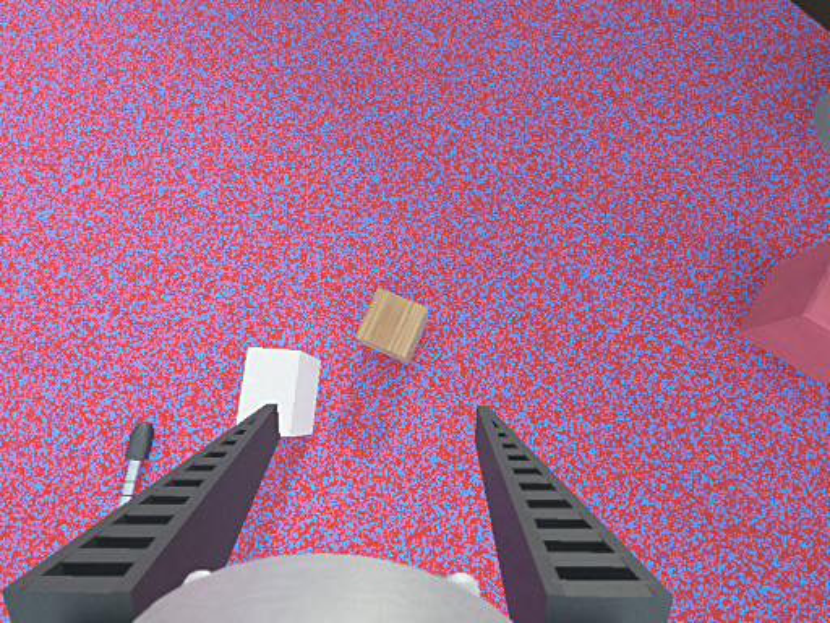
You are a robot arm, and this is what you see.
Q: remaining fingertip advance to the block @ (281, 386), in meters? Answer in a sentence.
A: To be level with the block @ (281, 386), the gripper must still advance 0.089 m.
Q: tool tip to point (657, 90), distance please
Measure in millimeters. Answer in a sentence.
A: The gap between the jaw tips and point (657, 90) is about 315 mm.
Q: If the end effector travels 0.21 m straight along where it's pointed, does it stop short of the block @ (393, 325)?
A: No
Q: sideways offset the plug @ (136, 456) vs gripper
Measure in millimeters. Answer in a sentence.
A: Lining my fingers up with the plug @ (136, 456) takes a sideways move of 150 mm to the left.
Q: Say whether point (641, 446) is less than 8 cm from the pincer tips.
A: No
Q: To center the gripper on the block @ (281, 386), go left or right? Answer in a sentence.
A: In this image, the block @ (281, 386) sits on the gripper's left.
